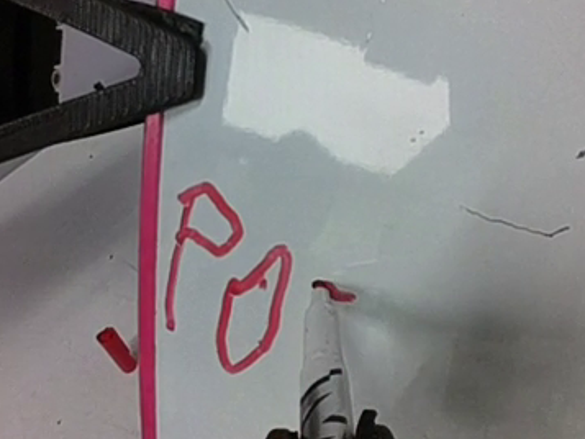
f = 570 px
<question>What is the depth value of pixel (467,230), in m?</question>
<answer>0.131m</answer>
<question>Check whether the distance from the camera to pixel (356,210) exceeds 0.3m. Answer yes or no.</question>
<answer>no</answer>
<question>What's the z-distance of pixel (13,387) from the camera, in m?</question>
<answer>0.354m</answer>
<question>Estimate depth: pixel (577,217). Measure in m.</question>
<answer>0.121m</answer>
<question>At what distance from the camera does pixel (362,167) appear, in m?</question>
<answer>0.136m</answer>
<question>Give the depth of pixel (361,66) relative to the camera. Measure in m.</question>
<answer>0.129m</answer>
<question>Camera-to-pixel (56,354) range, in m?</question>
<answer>0.370m</answer>
